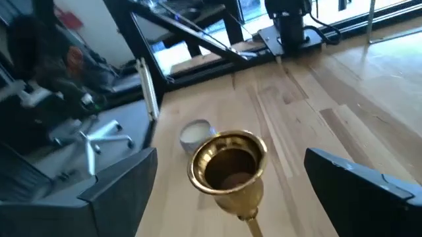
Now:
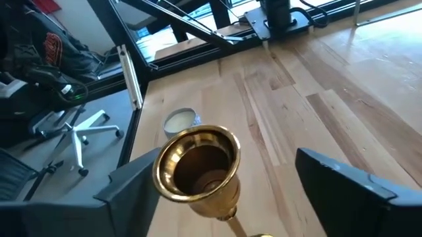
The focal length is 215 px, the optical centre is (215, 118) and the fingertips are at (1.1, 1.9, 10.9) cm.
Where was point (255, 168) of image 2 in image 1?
[269, 179]
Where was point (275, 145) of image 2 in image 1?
[288, 158]
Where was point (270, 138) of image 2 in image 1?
[283, 151]
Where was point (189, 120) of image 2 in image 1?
[204, 131]
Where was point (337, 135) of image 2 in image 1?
[351, 150]
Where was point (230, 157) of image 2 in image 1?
[257, 160]
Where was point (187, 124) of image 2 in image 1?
[202, 135]
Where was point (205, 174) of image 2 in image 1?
[230, 176]
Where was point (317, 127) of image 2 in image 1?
[331, 141]
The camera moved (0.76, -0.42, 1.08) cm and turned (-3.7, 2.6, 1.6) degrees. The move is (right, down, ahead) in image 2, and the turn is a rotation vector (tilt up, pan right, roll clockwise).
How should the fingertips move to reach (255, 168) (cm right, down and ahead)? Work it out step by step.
Same point in image 1: (269, 179)
Lens distortion: small
Corrected for the turn = (269, 179) rotated by (3.7, -2.6, -1.6) degrees = (259, 162)
Disparity in y = 162 - 168 = -6 px, too small to triangulate
Depth by eye ≈ 28.8 cm
Right of the camera = (x - centre x) * depth / focal length = (255 - 215) * 28.8 / 215 = 5.4 cm
Down from the camera = (y - centre y) * depth / focal length = (168 - 118) * 28.8 / 215 = 6.7 cm
From the fingertips = (right, down, depth) - fingertips = (5.4, 6.7, 28.8) - (1.1, 1.9, 10.9) = (4.3, 4.8, 17.9) cm
If I closed now, would that point be between the fingertips? no
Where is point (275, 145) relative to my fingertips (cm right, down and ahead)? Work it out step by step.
Same point in image 1: (288, 158)
Lens distortion: small
Corrected for the turn = (288, 158) rotated by (3.7, -2.6, -1.6) degrees = (278, 141)
Disparity in y = 141 - 145 = -4 px, too small to triangulate
Depth by eye ≈ 30.5 cm
Right of the camera = (x - centre x) * depth / focal length = (275 - 215) * 30.5 / 215 = 8.5 cm
Down from the camera = (y - centre y) * depth / focal length = (145 - 118) * 30.5 / 215 = 3.8 cm
From the fingertips = (right, down, depth) - fingertips = (8.5, 3.8, 30.5) - (1.1, 1.9, 10.9) = (7.4, 1.9, 19.6) cm
If I closed now, would that point be between the fingertips? no
